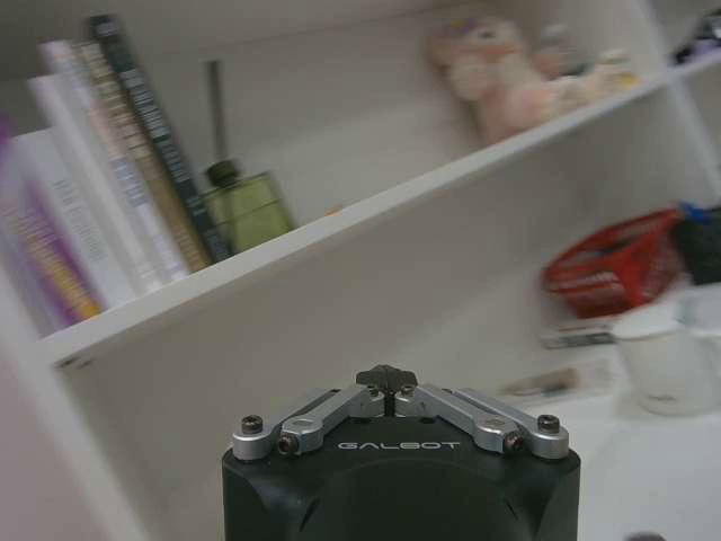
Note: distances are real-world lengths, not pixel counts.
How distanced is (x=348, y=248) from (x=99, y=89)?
0.369 meters

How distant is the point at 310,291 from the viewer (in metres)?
0.637

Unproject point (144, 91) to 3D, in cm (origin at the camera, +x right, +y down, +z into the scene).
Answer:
(-20.5, -17.5, 41.4)

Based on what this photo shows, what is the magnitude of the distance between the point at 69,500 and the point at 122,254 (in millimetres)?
321

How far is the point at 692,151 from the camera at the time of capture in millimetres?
711

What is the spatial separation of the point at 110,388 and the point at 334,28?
2.052 feet

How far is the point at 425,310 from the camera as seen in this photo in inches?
27.79

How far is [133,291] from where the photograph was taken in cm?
38.5

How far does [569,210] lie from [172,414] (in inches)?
31.06

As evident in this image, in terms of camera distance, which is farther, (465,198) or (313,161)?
(465,198)

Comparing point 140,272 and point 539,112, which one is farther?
point 539,112

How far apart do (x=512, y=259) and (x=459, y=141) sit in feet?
0.768

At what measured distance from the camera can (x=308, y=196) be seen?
0.664 meters

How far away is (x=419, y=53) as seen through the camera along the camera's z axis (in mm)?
791

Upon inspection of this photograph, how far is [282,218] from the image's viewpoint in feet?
1.726

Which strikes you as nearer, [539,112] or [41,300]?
[41,300]

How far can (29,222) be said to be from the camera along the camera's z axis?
37.2cm

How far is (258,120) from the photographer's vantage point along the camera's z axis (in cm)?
64.2

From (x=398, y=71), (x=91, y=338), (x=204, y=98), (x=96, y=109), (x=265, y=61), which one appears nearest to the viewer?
(x=91, y=338)

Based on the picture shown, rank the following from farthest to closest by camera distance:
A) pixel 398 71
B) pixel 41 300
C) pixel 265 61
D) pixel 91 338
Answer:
pixel 398 71 > pixel 265 61 > pixel 41 300 > pixel 91 338

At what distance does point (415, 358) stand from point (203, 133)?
1.477ft

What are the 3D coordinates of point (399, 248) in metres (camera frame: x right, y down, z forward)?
(0.059, -0.046, 0.701)

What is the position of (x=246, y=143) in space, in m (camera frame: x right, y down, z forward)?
(-0.165, -0.190, 0.629)
